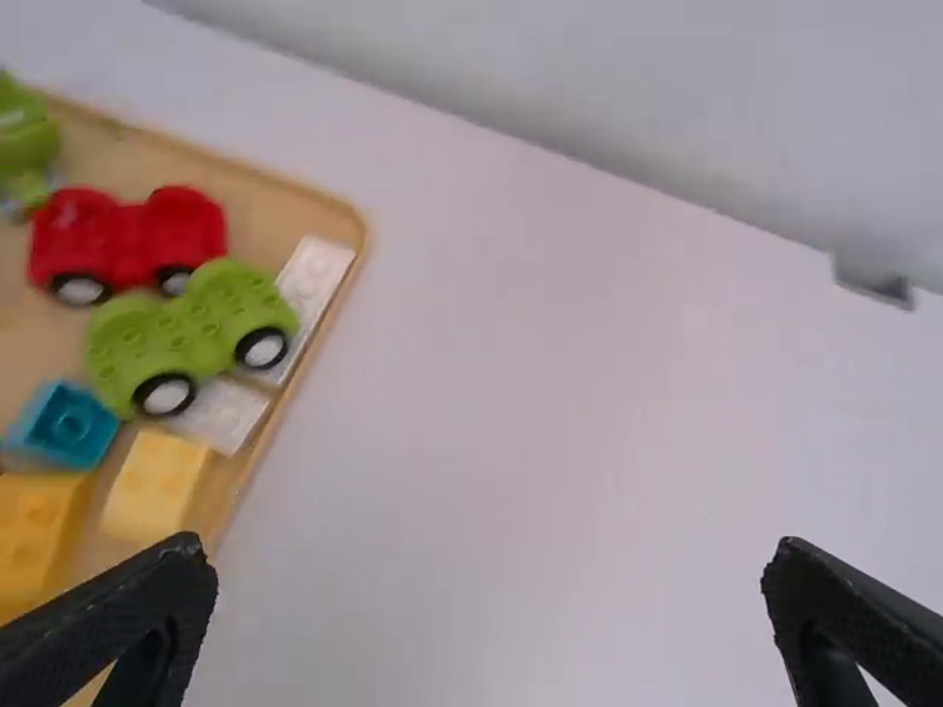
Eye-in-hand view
Q1. how long is the orange-yellow block located at <155, 485> actually, not in the image
A1. The estimated length of the orange-yellow block located at <155, 485> is 4.7 centimeters.

Q2. For a 4.7 centimeters opening, is the orange-yellow block located at <155, 485> narrow enough?
A2. yes

Q3. From this vantage point, how far off is the blue block located at <64, 427>?
A3. Seen from the camera, the blue block located at <64, 427> lies at a depth of 25.6 centimeters.

